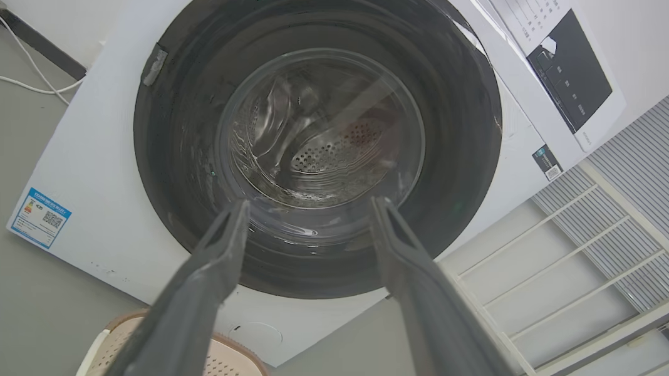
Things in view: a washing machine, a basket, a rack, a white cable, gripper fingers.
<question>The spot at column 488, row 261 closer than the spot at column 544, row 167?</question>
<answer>no</answer>
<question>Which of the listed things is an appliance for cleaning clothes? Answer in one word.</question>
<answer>Washer</answer>
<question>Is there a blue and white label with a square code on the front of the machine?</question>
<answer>Yes, there is.</answer>
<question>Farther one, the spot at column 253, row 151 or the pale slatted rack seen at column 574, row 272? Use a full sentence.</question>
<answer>Out of the spot at column 253, row 151 and the pale slatted rack seen at column 574, row 272, the one further from the camera is the pale slatted rack seen at column 574, row 272.</answer>
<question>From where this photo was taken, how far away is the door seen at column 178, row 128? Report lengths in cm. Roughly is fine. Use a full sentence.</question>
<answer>Along the camera's viewing axis, the door seen at column 178, row 128 is 39 cm out.</answer>
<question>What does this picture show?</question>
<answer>A white front-loading washing machine with a dark round door, seen at a tilt between two gripper fingers, with part of a basket below and a pale rack to the right.</answer>
